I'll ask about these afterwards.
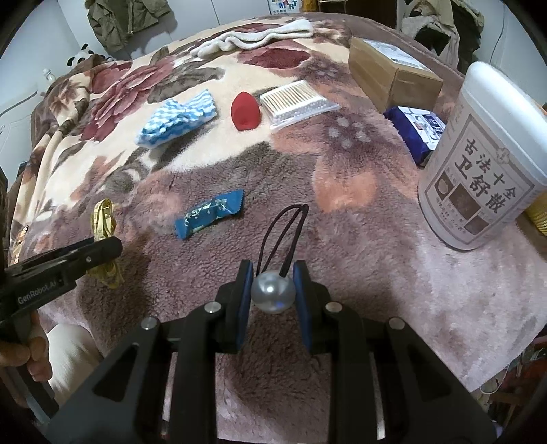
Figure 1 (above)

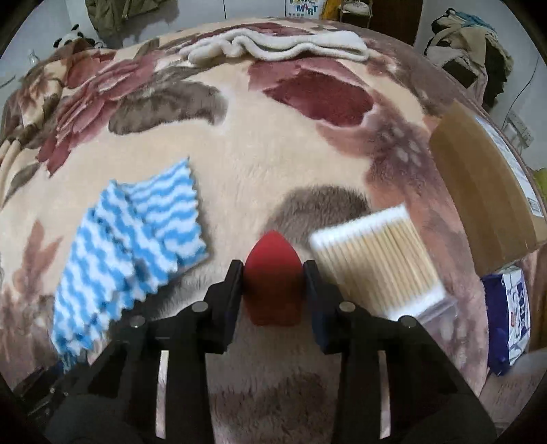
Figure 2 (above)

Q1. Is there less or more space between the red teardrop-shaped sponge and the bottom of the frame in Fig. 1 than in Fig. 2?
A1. More

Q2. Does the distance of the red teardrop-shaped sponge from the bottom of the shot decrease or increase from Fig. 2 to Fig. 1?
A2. Increase

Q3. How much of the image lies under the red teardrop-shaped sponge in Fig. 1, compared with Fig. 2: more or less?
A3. More

